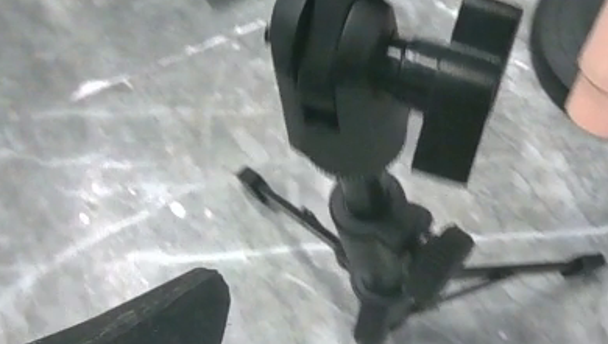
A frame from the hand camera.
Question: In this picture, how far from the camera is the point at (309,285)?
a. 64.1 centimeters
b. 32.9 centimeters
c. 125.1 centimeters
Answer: b

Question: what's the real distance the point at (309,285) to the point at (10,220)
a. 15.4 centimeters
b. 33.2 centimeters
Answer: a

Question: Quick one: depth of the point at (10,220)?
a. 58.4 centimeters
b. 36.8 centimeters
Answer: b

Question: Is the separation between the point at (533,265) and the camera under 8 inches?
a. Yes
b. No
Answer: b

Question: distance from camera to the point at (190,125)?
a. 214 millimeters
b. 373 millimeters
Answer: b

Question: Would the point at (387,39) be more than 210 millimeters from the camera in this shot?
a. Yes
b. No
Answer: b

